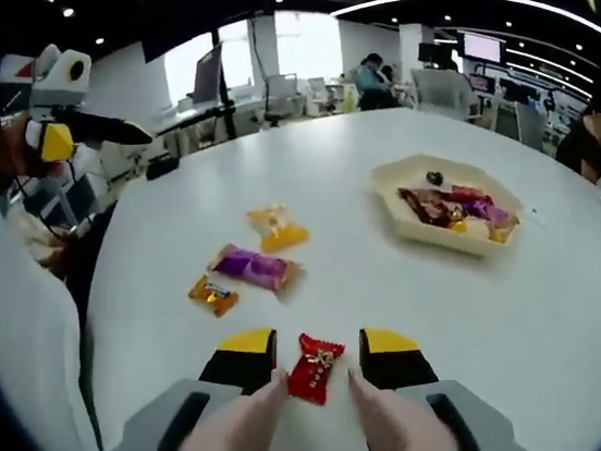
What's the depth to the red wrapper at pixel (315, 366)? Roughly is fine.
The camera is 5 inches from the red wrapper at pixel (315, 366).
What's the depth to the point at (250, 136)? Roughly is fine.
The camera is 26 inches from the point at (250, 136).
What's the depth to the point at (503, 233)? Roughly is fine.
The camera is 6 inches from the point at (503, 233).
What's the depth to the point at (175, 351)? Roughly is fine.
The camera is 6 inches from the point at (175, 351).
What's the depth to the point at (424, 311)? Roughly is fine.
The camera is 6 inches from the point at (424, 311).
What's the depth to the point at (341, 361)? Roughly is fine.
The camera is 5 inches from the point at (341, 361).
